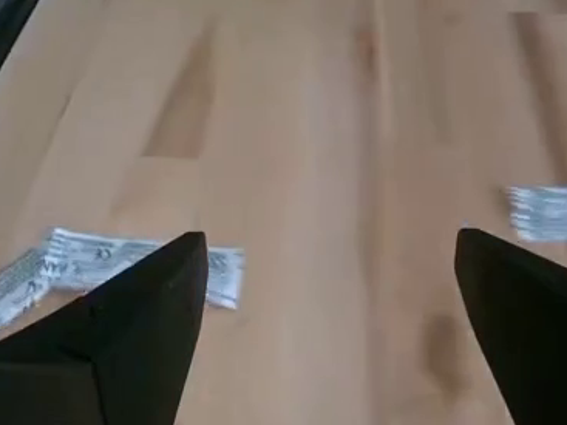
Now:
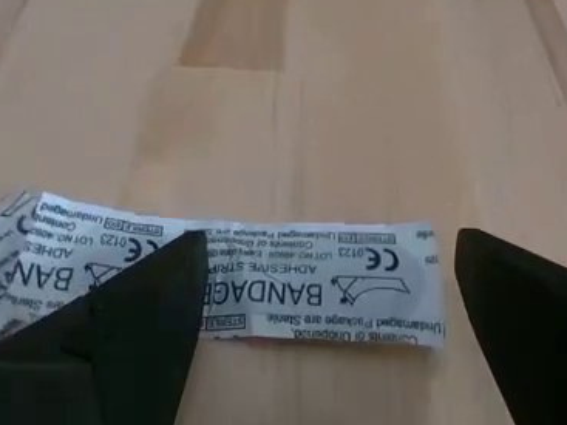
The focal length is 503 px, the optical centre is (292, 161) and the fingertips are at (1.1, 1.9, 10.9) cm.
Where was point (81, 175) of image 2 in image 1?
[78, 218]
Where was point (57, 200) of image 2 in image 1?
[62, 231]
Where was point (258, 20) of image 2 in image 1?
[191, 127]
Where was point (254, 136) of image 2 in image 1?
[175, 197]
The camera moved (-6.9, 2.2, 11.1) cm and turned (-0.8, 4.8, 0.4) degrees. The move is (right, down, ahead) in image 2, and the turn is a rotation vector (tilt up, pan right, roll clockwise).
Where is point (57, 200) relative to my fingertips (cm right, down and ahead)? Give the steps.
In image 1: (62, 231)
Lens distortion: too large to triangulate
Depth by eye ≈ 11.7 cm
Right of the camera = (x − centre x) × depth ÷ focal length = (57 − 292) × 11.7 ÷ 503 = -5.5 cm
Down from the camera = (y − centre y) × depth ÷ focal length = (200 − 161) × 11.7 ÷ 503 = 0.9 cm
Offset = (right, down, depth) − fingertips = (-5.5, 0.9, 11.7) − (1.1, 1.9, 10.9) = (-6.6, -1.0, 0.8) cm
Between the fingers? no
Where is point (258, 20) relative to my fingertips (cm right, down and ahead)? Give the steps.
In image 1: (191, 127)
Lens distortion: small
Without the rotation = (191, 127) rotated by (0.8, -4.8, -0.4) degrees = (146, 120)
Disparity in x = 146 − 258 = -112 px
Pixels from centre = 146 − 292 = -146 px
Depth = (focal length × move right − pixels from centre × move ahead) ÷ disparity = (503 × (-6.9) − (-146) × 11.1) ÷ (-112) = (-3470.7 − (-1620.6)) ÷ (-112) = -1850.1 ÷ (-112) = 16.5 cm
Right of the camera = (x − centre x) × depth ÷ focal length = (258 − 292) × 16.5 ÷ 503 = -1.1 cm
Down from the camera = (y − centre y) × depth ÷ focal length = (20 − 161) × 16.5 ÷ 503 = -4.6 cm
Offset = (right, down, depth) − fingertips = (-1.1, -4.6, 16.5) − (1.1, 1.9, 10.9) = (-2.2, -6.5, 5.6) cm
Between the fingers? no
